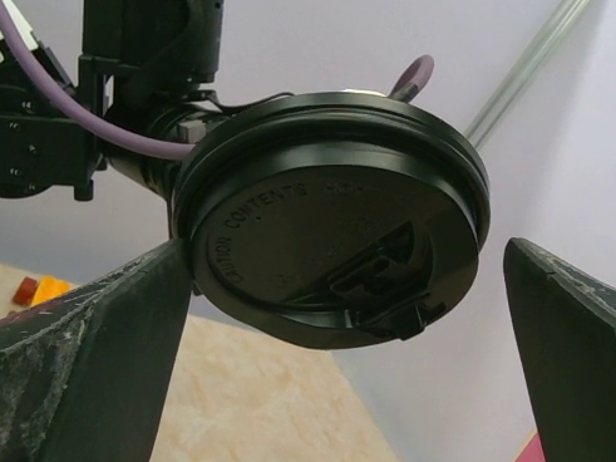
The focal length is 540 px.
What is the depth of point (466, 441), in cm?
77.1
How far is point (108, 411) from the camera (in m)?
0.10
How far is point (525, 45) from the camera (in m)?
0.94
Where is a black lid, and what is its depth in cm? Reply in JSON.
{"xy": [330, 196], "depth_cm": 13.6}
